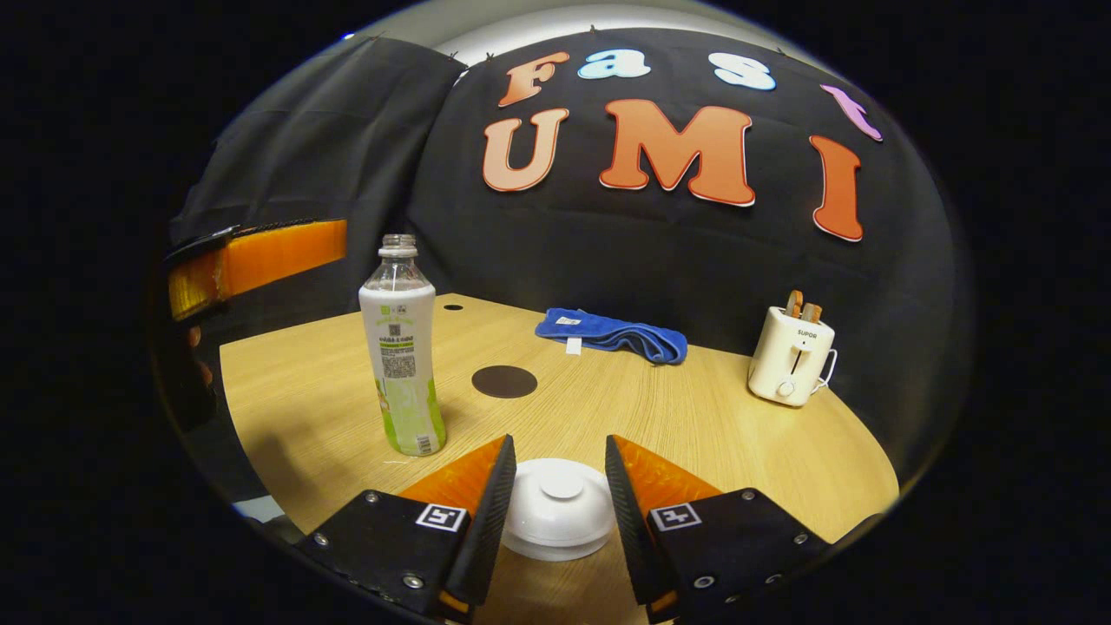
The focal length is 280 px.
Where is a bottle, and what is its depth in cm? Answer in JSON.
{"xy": [401, 347], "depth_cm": 17.1}
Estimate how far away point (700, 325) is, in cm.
59.9
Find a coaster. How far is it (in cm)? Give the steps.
Pixel: (504, 381)
Endpoints: (472, 381), (537, 381)
Apparent size = 537 − 472 = 65 px
Physical size ≈ 9.6 cm
Depth = focal length × physical size / apparent size = 280 × 9.6 / 65 = 41.4 cm
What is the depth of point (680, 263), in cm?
58.3
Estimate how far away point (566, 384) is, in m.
0.405
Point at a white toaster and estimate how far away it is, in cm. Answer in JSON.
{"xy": [790, 356], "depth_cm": 32.0}
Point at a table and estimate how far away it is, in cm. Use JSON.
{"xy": [694, 417], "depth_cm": 32.4}
